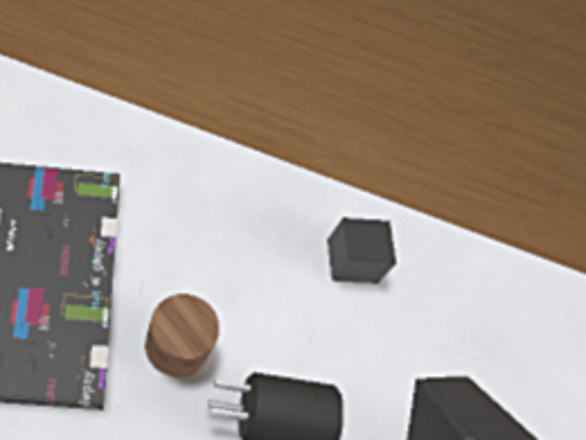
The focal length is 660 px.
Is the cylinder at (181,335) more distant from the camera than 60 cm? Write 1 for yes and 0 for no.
0
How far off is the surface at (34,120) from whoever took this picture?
~35.2 cm
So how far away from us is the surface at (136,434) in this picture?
~28.2 cm
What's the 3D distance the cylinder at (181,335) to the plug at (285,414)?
~5.6 cm
